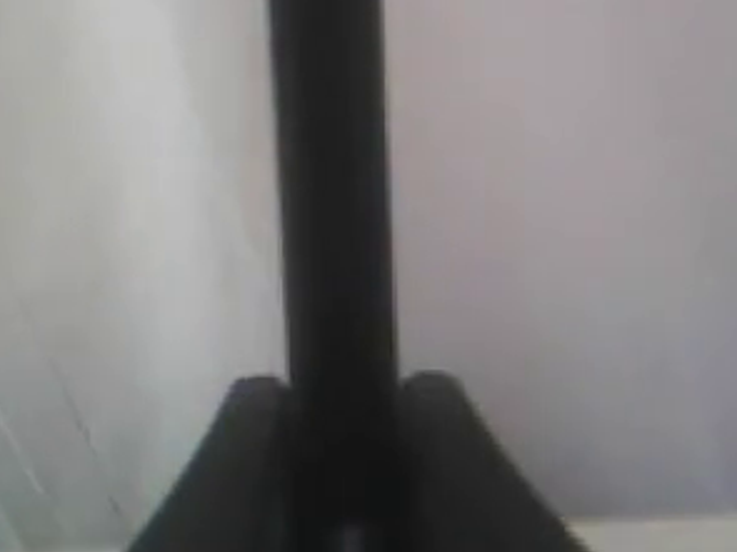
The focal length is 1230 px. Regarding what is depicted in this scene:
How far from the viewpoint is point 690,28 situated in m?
0.47

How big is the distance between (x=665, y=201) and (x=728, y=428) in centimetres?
12.2

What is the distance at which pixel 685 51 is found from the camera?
0.48 m

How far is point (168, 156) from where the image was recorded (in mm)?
568

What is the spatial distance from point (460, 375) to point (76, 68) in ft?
0.76

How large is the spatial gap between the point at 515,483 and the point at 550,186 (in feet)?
1.44

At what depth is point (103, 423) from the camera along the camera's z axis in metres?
0.68

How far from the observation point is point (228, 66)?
531 mm

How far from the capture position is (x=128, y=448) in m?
0.69

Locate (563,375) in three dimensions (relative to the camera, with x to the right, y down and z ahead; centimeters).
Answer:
(9.0, 4.6, 58.4)

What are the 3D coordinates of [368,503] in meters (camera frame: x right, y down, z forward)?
(0.000, 0.018, 0.103)

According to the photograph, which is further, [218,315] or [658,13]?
[218,315]

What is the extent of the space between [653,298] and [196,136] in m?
0.22

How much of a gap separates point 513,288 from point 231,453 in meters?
0.47

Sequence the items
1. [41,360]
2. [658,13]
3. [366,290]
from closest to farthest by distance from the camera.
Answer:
[366,290] → [658,13] → [41,360]

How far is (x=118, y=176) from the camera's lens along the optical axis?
1.913 ft

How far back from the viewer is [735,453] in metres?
0.59

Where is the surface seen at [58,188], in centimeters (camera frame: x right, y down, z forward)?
(-15.2, -4.3, 59.8)

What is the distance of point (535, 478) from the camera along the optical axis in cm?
62.2

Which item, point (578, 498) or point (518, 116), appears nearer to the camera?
point (518, 116)

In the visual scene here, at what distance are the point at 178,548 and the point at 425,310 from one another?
0.49 metres

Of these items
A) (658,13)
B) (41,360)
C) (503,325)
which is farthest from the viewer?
(41,360)
